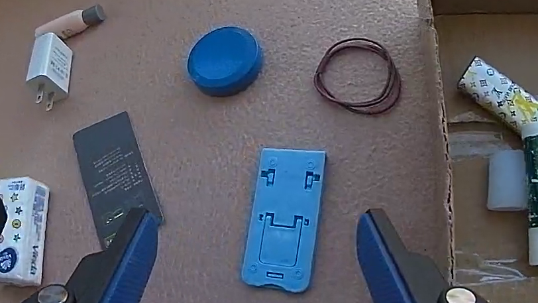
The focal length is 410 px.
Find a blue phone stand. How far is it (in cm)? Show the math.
Pixel: (283, 211)
Endpoints: (274, 287), (295, 149)
Size in pixels = sqrt((295 - 274)**2 + (287 - 149)**2) = 140 px
Real size ~ 7.5 cm
Distance = focal length * real size / size in pixels = 410 * 7.5 / 140 = 22.0 cm
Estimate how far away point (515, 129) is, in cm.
18.5
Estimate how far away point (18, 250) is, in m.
0.23
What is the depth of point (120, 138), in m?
0.27
